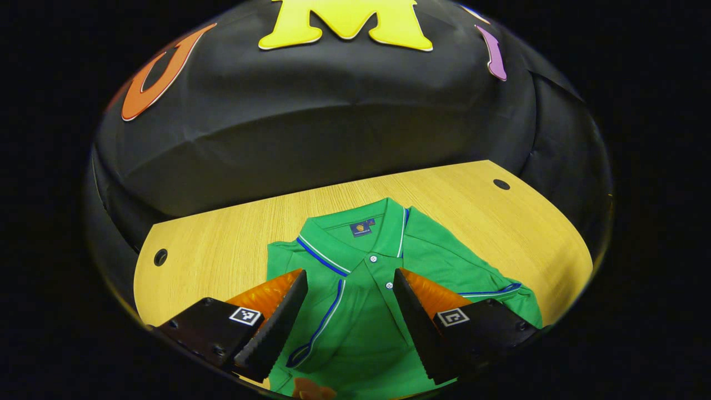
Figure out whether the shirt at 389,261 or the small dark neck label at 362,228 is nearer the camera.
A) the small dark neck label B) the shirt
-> B)
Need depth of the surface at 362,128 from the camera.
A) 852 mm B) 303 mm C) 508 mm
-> B)
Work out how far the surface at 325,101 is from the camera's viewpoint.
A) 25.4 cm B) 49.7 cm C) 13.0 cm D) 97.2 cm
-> A)
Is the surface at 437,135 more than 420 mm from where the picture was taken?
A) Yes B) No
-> B)
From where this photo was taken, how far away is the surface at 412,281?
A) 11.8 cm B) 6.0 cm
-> A)
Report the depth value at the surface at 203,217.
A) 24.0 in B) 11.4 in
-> B)
